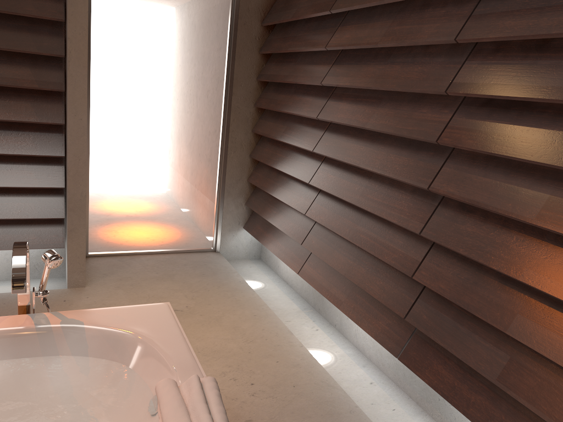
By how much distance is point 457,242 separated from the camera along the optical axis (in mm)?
1825

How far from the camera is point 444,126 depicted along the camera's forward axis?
1906mm

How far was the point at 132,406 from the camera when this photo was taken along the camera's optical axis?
1.31m

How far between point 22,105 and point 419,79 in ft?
7.10

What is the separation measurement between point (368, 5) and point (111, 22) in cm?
171

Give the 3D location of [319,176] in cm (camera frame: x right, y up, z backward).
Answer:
(22, 20, -280)

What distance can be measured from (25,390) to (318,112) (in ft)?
6.57

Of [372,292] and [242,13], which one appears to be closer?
[372,292]

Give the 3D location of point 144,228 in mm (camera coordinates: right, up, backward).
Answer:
(-996, -130, -3554)

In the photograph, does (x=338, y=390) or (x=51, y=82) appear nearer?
(x=338, y=390)

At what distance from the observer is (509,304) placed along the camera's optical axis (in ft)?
5.42

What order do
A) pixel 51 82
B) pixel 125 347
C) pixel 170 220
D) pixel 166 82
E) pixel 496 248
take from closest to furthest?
pixel 125 347, pixel 496 248, pixel 51 82, pixel 166 82, pixel 170 220

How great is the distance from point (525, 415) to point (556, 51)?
119cm

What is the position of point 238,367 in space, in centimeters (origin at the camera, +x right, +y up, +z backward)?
(-20, -73, -229)

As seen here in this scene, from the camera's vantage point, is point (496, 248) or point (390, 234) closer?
point (496, 248)

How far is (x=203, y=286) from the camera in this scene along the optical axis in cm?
316

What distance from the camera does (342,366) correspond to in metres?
2.52

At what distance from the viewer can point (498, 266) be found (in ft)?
5.40

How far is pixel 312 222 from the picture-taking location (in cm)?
297

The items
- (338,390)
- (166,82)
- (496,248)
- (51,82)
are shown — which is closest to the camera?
(496,248)

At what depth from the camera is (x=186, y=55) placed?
132 inches

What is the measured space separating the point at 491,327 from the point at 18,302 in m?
1.63

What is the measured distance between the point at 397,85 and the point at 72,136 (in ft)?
5.79
